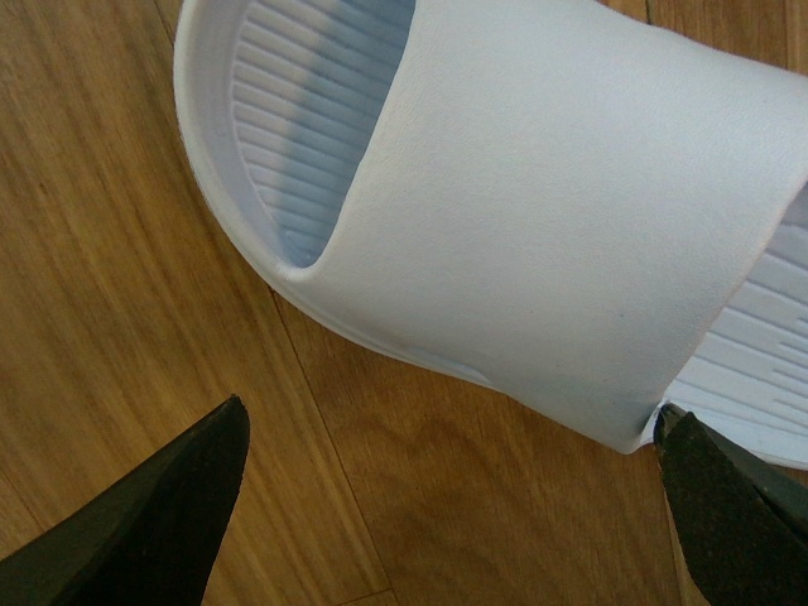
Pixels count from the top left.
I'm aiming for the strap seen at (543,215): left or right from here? The strap seen at (543,215)? right.
